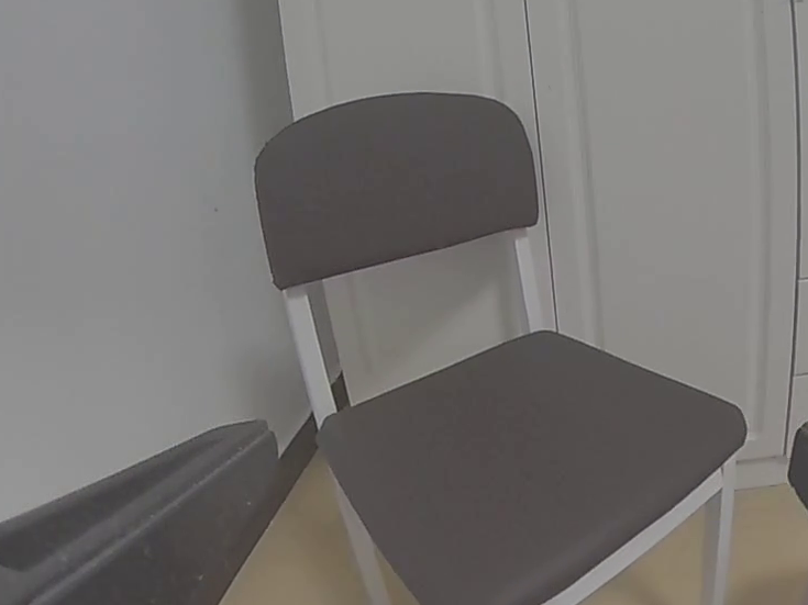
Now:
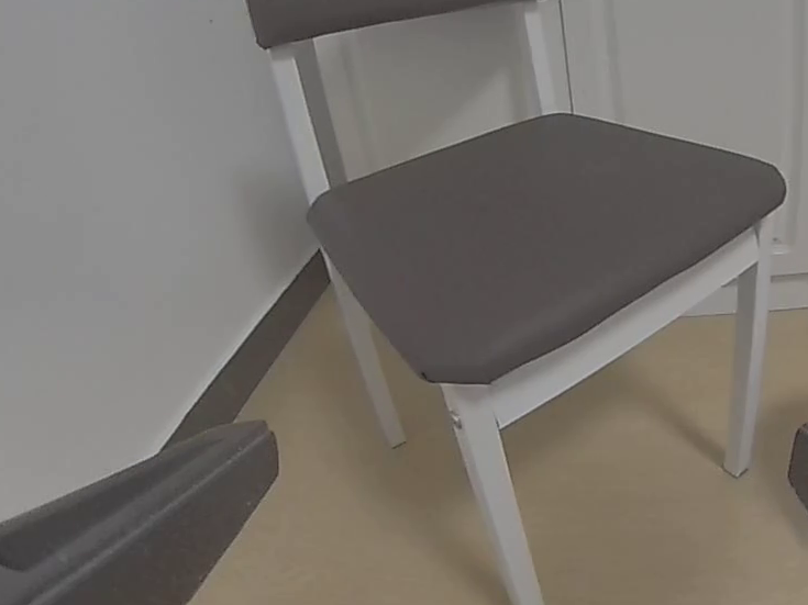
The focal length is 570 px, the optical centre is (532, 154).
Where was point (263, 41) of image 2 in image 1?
[280, 284]
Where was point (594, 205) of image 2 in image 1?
[579, 453]
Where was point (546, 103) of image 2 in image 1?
[533, 319]
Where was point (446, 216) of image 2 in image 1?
[449, 458]
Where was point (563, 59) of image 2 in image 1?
[548, 272]
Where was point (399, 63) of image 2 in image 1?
[396, 270]
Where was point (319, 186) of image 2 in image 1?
[325, 407]
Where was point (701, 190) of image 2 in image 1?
[676, 433]
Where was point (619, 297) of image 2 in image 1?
[601, 550]
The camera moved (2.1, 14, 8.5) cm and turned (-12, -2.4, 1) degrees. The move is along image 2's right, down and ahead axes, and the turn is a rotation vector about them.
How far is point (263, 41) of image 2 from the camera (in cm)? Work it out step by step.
Match in image 1: (280, 284)
Lens distortion: too large to triangulate
Estimated depth: about 56.3 cm
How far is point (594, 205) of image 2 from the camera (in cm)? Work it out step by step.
Match in image 1: (579, 453)
Lens distortion: too large to triangulate
Estimated depth: about 50.2 cm
